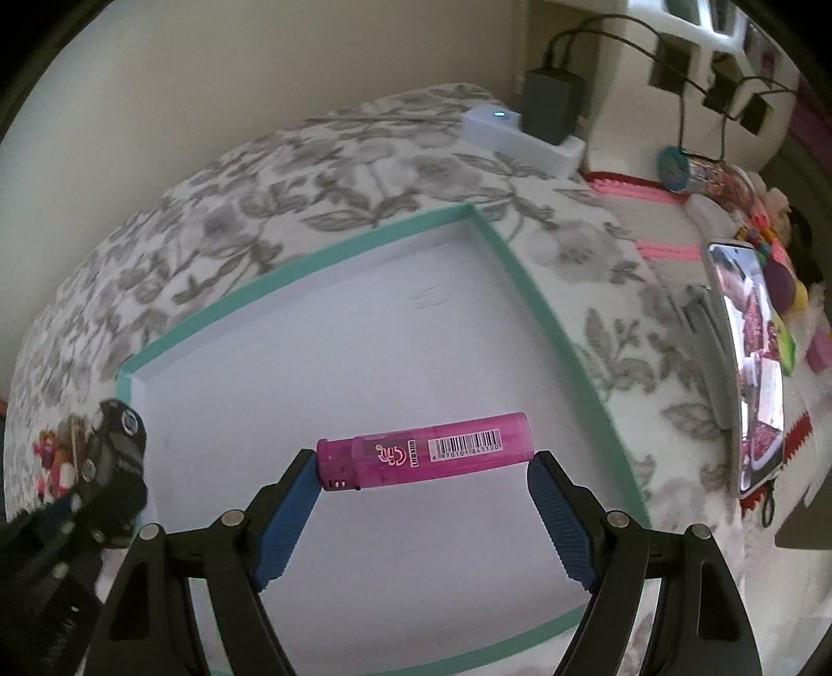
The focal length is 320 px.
Report the depth value at the pink lighter at pixel <423, 451>. In inches, please. 4.3 in
Find the true width of the pink lighter at pixel <423, 451>. In inches, please. 0.7 in
